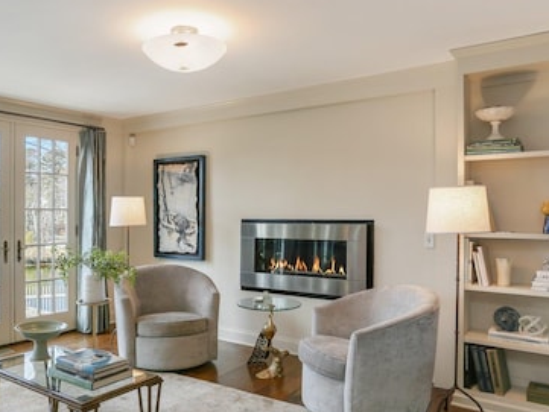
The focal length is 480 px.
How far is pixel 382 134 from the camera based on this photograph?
13.5 feet

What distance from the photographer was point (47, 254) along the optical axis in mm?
4826

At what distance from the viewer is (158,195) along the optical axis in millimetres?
5376

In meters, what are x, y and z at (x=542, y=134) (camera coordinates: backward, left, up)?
(-3.57, -1.82, 0.49)

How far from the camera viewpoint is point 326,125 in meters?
4.40

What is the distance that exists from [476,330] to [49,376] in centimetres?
295

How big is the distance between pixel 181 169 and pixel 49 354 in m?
2.96

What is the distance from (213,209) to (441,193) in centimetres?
257

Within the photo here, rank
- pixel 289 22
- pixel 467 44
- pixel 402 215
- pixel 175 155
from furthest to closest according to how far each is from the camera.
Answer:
pixel 175 155, pixel 402 215, pixel 467 44, pixel 289 22

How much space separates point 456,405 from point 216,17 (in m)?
3.00

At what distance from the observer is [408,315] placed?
292 centimetres

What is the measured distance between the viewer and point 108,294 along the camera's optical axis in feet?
17.6

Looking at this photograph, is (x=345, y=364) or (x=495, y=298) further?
(x=495, y=298)

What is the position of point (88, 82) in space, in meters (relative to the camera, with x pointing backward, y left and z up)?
(-3.98, 1.60, 1.06)

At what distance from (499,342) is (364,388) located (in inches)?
43.3

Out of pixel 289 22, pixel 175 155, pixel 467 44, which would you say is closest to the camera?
pixel 289 22

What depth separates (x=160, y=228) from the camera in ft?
17.7

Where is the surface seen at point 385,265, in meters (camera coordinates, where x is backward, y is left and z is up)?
(-4.10, -0.90, -0.49)

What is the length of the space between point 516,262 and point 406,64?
165cm

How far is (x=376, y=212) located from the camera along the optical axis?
4.16m

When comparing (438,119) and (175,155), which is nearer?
(438,119)

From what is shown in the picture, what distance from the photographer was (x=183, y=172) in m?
5.21

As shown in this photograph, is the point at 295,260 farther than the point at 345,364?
Yes
